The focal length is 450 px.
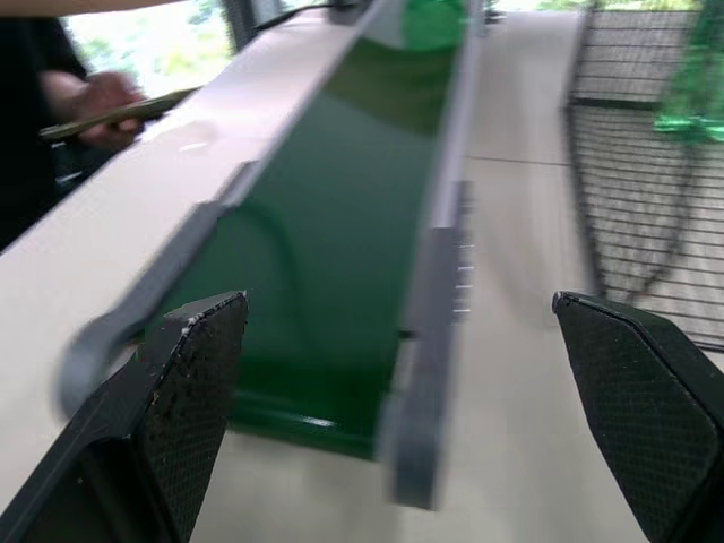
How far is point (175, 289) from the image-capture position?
0.518 feet

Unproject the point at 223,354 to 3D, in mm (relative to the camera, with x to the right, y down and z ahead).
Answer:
(-27, 16, 86)

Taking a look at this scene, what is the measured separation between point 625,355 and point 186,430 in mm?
73

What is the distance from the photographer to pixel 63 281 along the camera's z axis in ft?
0.85

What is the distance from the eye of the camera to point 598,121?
1.190ft

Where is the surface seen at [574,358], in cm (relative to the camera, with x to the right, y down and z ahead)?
(4.5, 1.8, 9.4)

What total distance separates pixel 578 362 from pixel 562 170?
0.849ft

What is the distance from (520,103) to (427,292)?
31.2cm

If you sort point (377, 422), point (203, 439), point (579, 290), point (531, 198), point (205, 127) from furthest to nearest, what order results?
point (205, 127) > point (531, 198) > point (579, 290) > point (377, 422) > point (203, 439)

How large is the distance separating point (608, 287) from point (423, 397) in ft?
0.52

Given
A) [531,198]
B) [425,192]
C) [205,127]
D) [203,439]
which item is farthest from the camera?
[205,127]

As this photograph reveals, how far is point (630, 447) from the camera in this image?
73mm

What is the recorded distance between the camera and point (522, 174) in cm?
31.1

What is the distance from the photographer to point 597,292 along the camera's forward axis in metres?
0.23

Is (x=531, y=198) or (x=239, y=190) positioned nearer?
(x=239, y=190)

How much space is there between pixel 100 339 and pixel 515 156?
29.2 cm

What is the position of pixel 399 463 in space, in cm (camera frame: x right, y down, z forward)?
(1.0, 4.9, 11.5)

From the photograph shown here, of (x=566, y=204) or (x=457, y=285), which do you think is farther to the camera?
(x=566, y=204)

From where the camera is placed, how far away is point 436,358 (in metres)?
0.13

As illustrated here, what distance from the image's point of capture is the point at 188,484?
6.8cm

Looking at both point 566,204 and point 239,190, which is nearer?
point 239,190

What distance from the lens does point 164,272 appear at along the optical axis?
16.2 cm

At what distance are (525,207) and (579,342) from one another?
0.21 m
